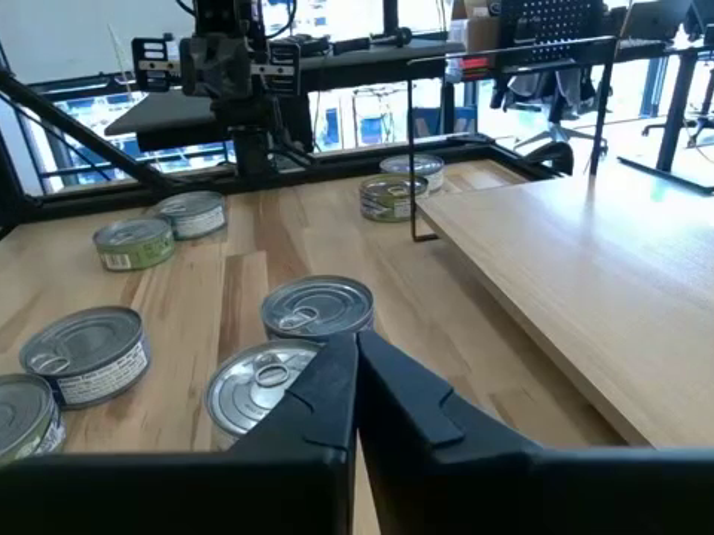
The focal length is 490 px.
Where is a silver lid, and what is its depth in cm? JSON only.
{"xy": [250, 384], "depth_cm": 29.4}
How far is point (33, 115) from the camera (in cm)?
67.6
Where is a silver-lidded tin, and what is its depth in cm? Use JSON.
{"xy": [88, 354], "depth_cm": 34.0}
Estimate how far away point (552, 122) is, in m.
3.304
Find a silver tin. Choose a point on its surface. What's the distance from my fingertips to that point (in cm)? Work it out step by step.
Where the fingertips would meet: pixel (361, 350), depth: about 10.9 cm
Silver tin: pixel (320, 306), depth: about 36.3 cm
Forward = object depth - fingertip depth = 36.3 - 10.9 = 25.4 cm
Right of the fingertips: about -0.6 cm
Down from the fingertips: about 1.0 cm
Distance = sqrt(forward^2 + right^2 + down^2) = sqrt(25.4^2 + (-0.6)^2 + 1.0^2) = 25.4 cm
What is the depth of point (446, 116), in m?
2.655
